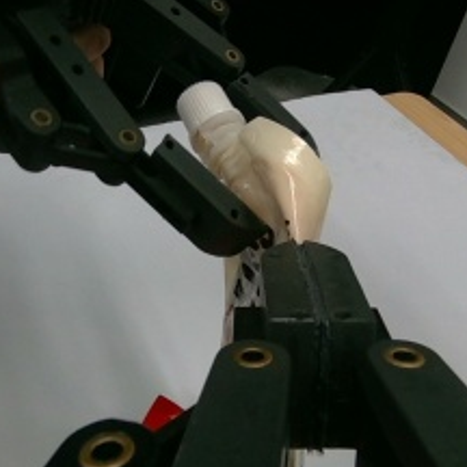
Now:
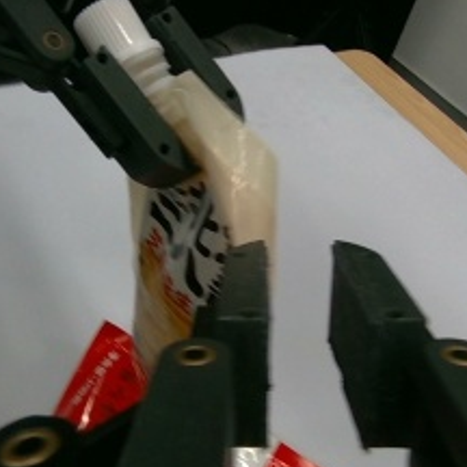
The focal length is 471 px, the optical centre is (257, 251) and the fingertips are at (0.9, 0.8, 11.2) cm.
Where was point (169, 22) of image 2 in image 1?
[247, 83]
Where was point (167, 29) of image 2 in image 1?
[246, 88]
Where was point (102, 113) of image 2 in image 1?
[174, 192]
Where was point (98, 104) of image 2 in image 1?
[169, 185]
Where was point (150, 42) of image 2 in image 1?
[226, 107]
